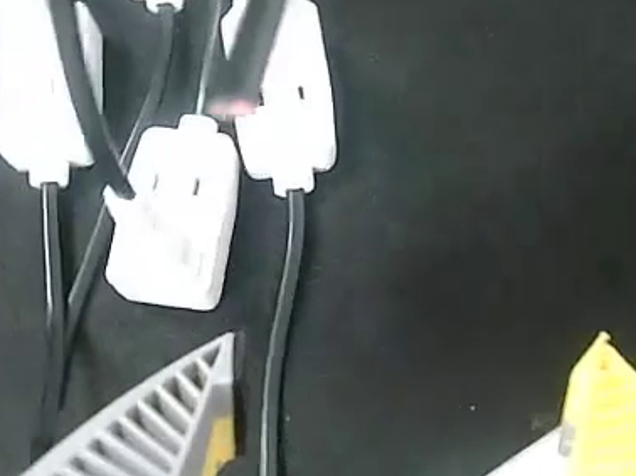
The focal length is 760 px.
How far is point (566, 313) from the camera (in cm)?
21.5
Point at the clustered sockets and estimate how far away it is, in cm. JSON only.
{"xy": [174, 206], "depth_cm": 21.1}
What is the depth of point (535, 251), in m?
0.221
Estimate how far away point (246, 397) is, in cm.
21.2
